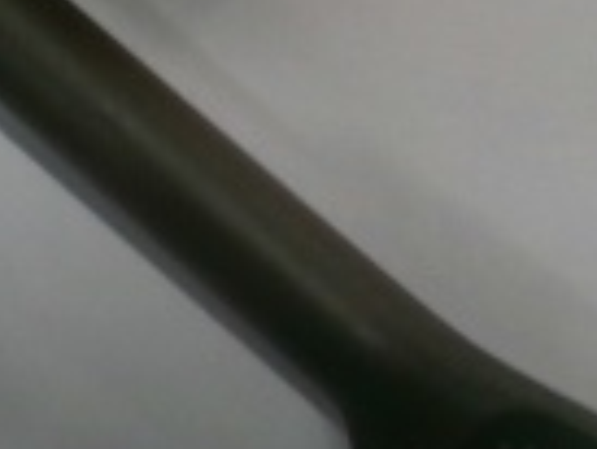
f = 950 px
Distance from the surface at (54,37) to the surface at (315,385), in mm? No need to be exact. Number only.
61

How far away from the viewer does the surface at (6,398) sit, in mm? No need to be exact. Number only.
143

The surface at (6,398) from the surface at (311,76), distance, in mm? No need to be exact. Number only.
68

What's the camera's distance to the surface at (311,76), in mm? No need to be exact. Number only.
150

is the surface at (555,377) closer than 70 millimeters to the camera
no

